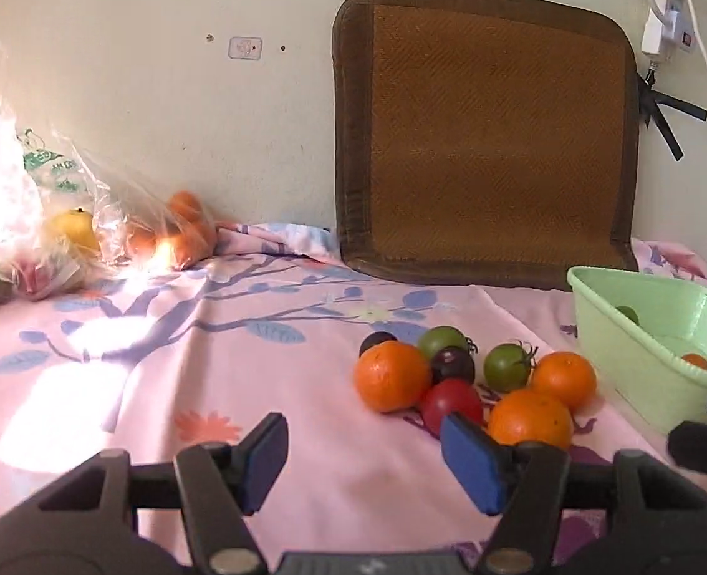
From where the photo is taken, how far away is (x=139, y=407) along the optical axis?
0.20 meters

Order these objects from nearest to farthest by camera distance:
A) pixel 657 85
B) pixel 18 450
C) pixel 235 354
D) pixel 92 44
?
1. pixel 18 450
2. pixel 235 354
3. pixel 92 44
4. pixel 657 85

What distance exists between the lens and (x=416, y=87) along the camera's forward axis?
44.2 centimetres

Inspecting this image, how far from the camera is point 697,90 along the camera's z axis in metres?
0.49

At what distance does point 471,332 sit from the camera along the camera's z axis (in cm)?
32.0

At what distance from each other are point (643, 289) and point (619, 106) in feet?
0.91

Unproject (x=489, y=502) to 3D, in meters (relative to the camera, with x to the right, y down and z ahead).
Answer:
(0.030, 0.047, 0.092)

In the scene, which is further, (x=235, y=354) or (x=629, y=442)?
(x=235, y=354)

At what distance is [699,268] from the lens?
0.53m

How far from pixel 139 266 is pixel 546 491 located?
37.2 centimetres

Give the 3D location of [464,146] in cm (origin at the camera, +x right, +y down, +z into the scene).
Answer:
(11.6, -15.0, 46.8)

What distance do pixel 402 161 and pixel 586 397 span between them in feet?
1.05

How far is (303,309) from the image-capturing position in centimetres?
33.4

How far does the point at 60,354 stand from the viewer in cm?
23.5

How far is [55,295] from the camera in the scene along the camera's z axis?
1.017ft

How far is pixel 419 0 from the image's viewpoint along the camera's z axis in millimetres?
406

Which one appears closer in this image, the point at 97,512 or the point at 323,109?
the point at 97,512

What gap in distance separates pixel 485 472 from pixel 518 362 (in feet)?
0.51

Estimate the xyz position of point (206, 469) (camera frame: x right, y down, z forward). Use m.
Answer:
(-0.030, 0.036, 0.085)

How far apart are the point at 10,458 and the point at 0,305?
0.19m

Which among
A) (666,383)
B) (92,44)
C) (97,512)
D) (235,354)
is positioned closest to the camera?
(97,512)

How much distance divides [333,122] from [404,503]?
388 millimetres

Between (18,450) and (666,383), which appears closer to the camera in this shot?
(18,450)
